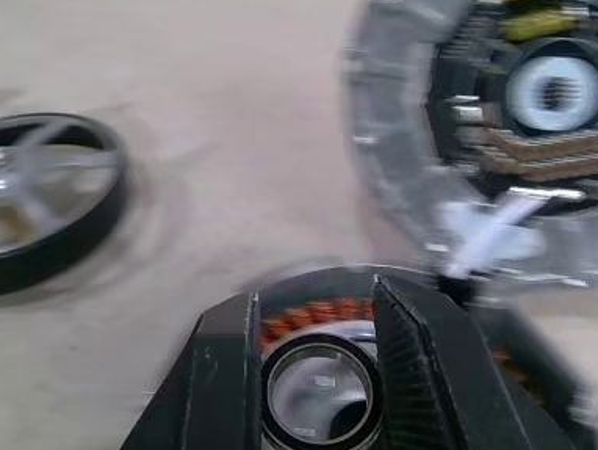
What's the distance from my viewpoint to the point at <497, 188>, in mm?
Around 142 millimeters.
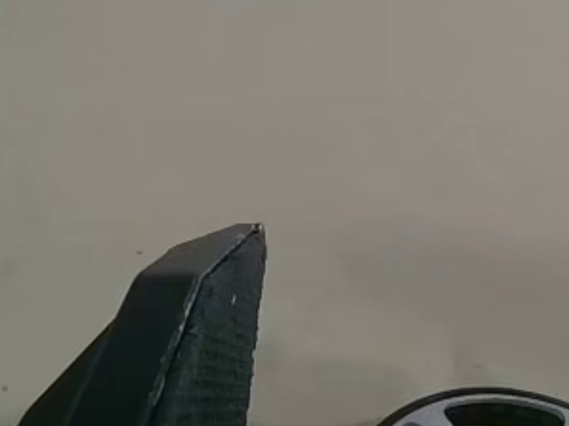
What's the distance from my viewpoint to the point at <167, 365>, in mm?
Around 70 millimeters.
